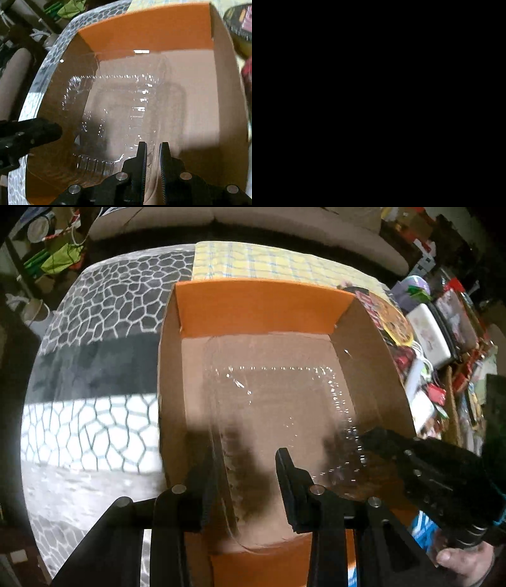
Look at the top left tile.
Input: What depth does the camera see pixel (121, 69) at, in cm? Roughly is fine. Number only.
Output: 28
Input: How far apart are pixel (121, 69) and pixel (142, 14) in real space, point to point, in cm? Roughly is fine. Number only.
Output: 11
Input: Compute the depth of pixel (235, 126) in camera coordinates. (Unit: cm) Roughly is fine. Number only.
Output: 11
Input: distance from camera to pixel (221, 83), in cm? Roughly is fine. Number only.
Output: 17
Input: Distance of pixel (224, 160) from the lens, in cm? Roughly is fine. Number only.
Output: 14
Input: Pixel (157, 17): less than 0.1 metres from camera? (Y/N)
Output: N.
